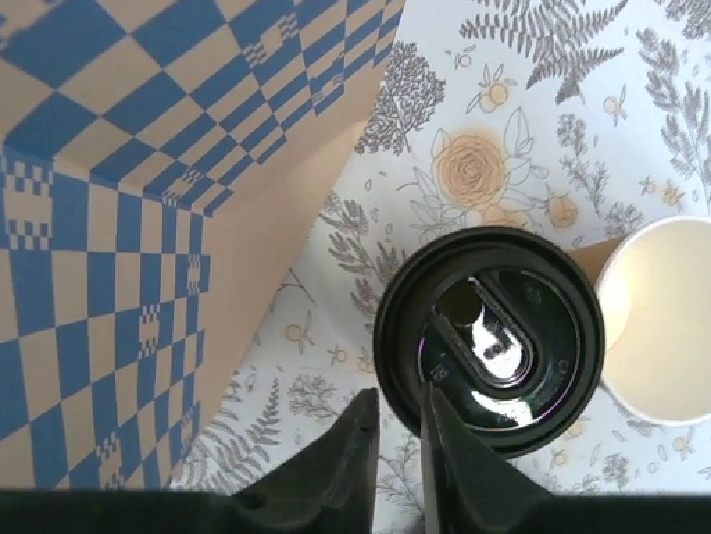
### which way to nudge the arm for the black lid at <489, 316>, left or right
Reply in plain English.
Compared with the jaws, the black lid at <489, 316> is off to the right.

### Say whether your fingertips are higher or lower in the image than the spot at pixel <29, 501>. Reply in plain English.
The fingertips are higher in the image.

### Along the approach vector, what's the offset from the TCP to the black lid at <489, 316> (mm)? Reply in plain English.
Along where the gripper points, the separation between its tips and the black lid at <489, 316> is 48 millimetres.

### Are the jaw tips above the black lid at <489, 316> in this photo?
No.

